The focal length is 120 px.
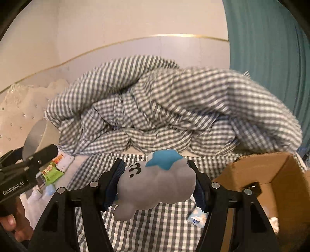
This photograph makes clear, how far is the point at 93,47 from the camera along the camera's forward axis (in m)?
0.98

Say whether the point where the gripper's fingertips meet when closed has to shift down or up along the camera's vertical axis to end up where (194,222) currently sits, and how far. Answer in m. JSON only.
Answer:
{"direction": "down", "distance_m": 0.196}

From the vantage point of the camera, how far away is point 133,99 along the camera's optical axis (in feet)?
1.52

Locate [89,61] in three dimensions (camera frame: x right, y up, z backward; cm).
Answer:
(-75.9, 80.1, -107.6)

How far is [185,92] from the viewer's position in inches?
13.41

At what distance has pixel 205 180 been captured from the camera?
8.0cm

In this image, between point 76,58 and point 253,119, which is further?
point 76,58

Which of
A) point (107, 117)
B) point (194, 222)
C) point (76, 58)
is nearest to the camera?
point (194, 222)

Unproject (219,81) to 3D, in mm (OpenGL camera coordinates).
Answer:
(181, 135, -282)

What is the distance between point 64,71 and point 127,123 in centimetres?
151.9

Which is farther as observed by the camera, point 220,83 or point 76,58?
point 76,58

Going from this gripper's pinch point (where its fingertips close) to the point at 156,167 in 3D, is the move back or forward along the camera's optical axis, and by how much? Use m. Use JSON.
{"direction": "back", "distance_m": 0.047}

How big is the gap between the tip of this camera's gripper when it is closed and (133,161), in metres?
0.35

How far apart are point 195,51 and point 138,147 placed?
1.06 m

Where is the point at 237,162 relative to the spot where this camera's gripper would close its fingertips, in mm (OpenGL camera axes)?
(200, -42, -104)

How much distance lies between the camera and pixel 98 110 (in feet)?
1.43

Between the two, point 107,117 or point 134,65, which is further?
point 107,117

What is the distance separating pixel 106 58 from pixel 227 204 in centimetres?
142.1

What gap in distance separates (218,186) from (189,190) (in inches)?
0.89

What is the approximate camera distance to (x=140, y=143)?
457 mm

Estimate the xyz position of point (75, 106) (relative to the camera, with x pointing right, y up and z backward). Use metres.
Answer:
(-0.292, 0.087, -0.361)

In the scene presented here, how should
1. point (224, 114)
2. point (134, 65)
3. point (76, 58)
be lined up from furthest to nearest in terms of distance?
point (76, 58) > point (134, 65) > point (224, 114)

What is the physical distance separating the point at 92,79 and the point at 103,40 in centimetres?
103.5

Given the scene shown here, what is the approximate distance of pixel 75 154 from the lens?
49.3 centimetres

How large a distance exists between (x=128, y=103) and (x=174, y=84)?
0.20m

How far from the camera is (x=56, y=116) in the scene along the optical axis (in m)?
0.35

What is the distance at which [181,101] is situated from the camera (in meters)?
0.36
